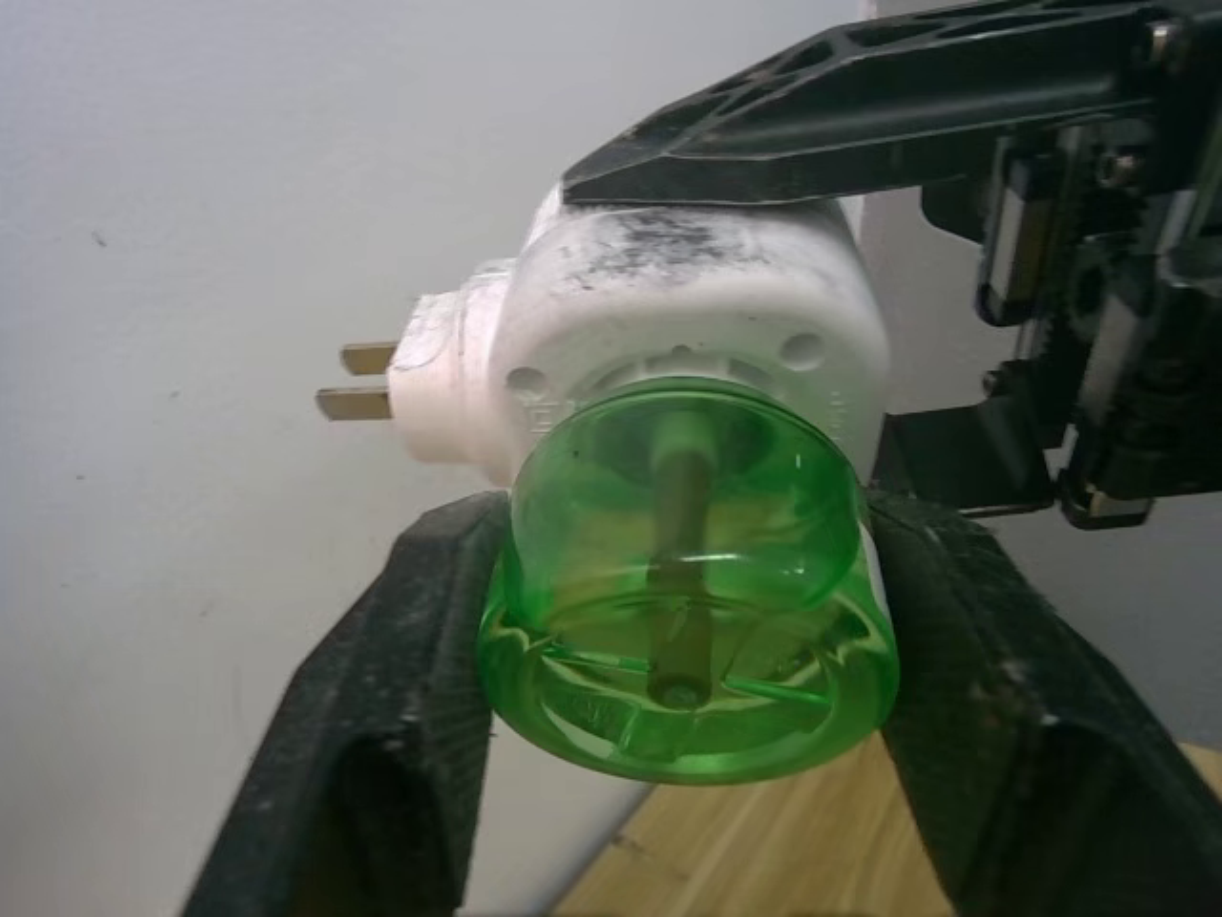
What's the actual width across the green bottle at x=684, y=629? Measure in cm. 3.8 cm
